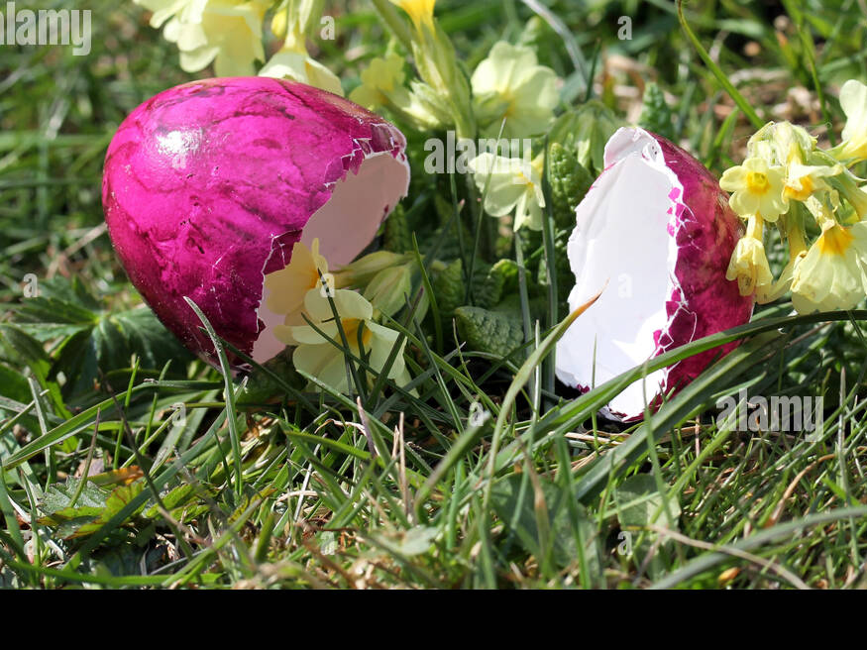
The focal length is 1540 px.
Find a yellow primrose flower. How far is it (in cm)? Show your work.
Position in the image: (341, 334)
Edge pixels: (278, 326), (408, 372)
Apparent size = sqrt((408 - 278)**2 + (372 - 326)**2) = 138 px
Actual size ~ 2.1 cm
Depth = focal length * actual size / apparent size = 1540 * 2.1 / 138 = 23.4 cm
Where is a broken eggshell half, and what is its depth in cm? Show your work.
Position in the image: (244, 197)
Edge pixels: (122, 262), (387, 123)
Apparent size = sqrt((387 - 122)**2 + (262 - 123)**2) = 299 px
Actual size ~ 4.5 cm
Depth = focal length * actual size / apparent size = 1540 * 4.5 / 299 = 23.2 cm
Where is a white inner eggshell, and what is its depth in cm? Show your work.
Position in the image: (620, 270)
Edge pixels: (605, 412), (639, 129)
Apparent size = sqrt((639 - 605)**2 + (412 - 129)**2) = 285 px
Actual size ~ 4.3 cm
Depth = focal length * actual size / apparent size = 1540 * 4.3 / 285 = 23.2 cm
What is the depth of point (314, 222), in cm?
22.8
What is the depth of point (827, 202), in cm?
21.6
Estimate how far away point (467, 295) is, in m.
0.251
